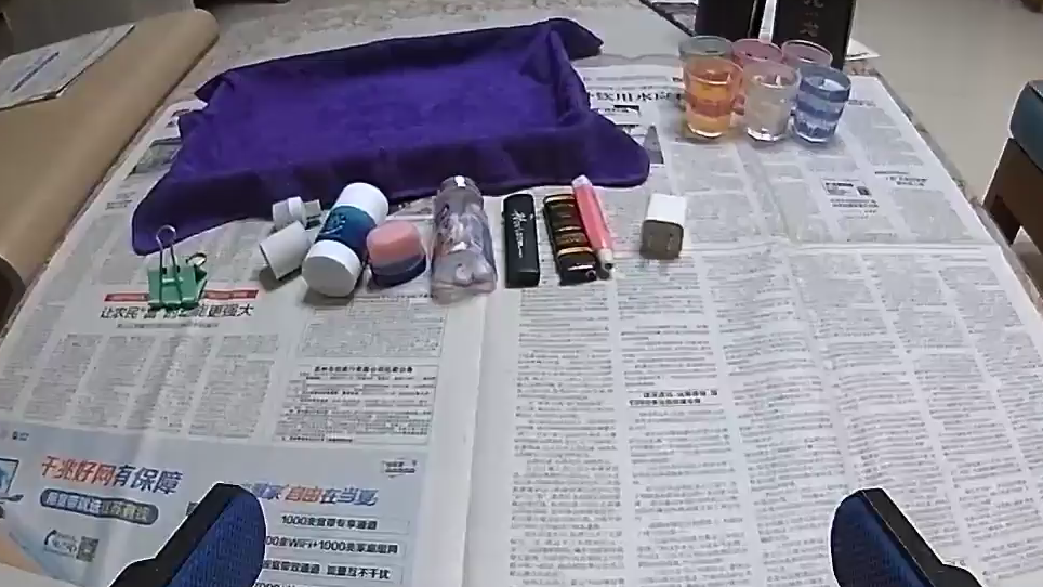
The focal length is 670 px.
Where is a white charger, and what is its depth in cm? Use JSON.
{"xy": [663, 225], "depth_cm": 41.1}
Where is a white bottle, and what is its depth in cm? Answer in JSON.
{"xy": [344, 236], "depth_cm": 39.7}
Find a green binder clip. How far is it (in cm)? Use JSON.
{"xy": [176, 277], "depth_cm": 40.4}
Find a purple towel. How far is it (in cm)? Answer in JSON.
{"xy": [396, 115], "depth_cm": 55.2}
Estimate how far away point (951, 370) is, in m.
0.346
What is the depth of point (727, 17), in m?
0.627
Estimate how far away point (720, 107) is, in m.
0.502
